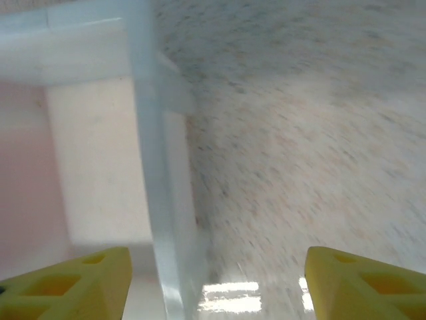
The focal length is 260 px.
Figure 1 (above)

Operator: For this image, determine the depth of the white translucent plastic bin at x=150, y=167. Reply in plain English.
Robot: The depth is 0.100 m.
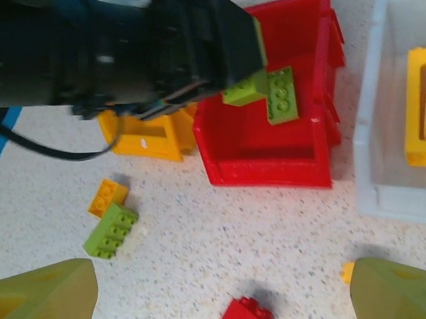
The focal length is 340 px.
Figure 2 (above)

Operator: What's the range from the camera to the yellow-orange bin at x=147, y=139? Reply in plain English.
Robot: Looks like 0.397 m.
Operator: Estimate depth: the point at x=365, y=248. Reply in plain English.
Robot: Close to 0.279 m.
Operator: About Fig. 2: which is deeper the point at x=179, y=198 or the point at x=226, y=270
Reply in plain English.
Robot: I think the point at x=179, y=198.
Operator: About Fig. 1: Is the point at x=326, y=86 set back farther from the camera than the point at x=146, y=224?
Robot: nope
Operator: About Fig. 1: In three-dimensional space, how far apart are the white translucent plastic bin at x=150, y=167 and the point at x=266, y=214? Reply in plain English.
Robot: Roughly 0.103 m.
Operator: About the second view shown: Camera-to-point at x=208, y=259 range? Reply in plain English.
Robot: Close to 0.347 m.
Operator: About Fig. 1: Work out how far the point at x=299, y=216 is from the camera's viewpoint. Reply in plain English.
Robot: About 0.174 m from the camera.
